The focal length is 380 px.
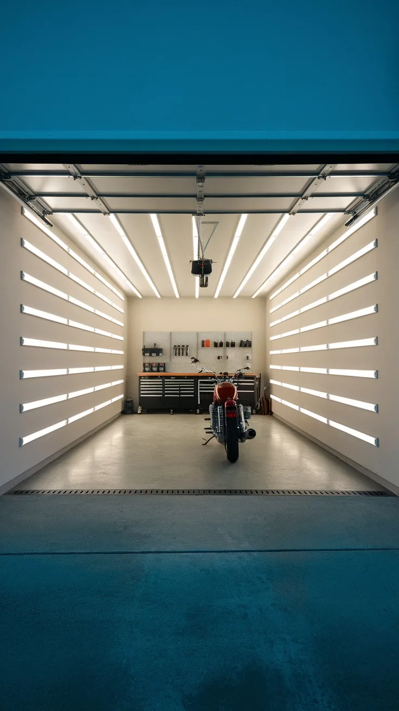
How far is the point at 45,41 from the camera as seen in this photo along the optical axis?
1658 millimetres

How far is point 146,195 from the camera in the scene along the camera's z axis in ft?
12.9

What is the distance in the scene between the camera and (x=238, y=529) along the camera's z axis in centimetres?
262

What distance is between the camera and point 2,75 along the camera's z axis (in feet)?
5.38

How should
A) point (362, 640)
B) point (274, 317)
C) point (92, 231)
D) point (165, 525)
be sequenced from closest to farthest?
point (362, 640), point (165, 525), point (92, 231), point (274, 317)

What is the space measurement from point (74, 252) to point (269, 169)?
3294 millimetres

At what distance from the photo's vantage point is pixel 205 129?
5.36 feet

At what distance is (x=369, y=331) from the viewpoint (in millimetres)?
3941

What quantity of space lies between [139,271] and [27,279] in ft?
11.4

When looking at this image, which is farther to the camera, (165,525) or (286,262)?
(286,262)

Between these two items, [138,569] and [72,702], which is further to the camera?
[138,569]

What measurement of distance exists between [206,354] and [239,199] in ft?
20.6

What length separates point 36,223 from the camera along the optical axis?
4238mm

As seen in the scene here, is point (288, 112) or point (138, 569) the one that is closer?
point (288, 112)

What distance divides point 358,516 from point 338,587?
42.0 inches

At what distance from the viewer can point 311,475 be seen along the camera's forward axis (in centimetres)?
400

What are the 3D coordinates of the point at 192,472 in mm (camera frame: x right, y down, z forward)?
(-81, 1287, 4141)

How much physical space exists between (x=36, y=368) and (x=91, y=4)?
328 cm

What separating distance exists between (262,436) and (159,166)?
4.49 metres

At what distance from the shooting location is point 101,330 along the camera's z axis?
7.11 m

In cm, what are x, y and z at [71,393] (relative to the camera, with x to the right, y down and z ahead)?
(-182, 54, 534)

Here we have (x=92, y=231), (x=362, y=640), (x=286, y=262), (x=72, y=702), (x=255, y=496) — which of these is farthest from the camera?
(x=286, y=262)

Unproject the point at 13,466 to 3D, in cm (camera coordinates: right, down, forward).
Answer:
(-179, 107, 361)
